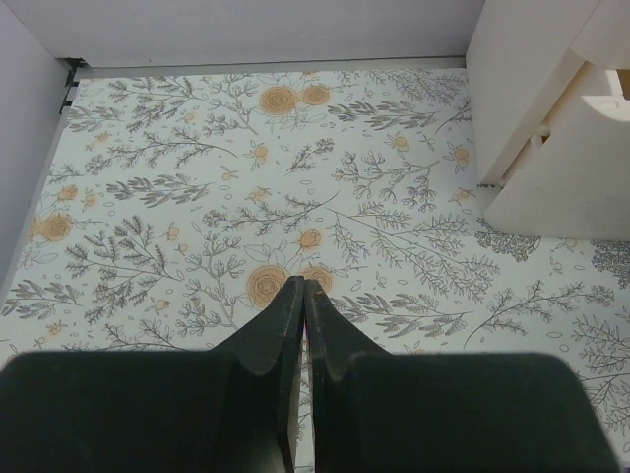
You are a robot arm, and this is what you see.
Report the depth value at the spot at pixel x=136, y=301. Answer in a sentence.
That's 34.0 cm.
From the viewpoint of this shot, is the spot at pixel x=132, y=300 under 20 cm away? Return a boolean.
false
Nearer to camera: the spot at pixel x=555, y=250, or the spot at pixel x=405, y=132? Answer in a sentence.
The spot at pixel x=555, y=250 is nearer.
How far away from the viewer does the spot at pixel x=167, y=336 sit? Answer in a sentence.
It's 32.6 cm away.
Has the spot at pixel x=436, y=206 got more than 20 cm of space between it and the camera? Return a boolean.
true
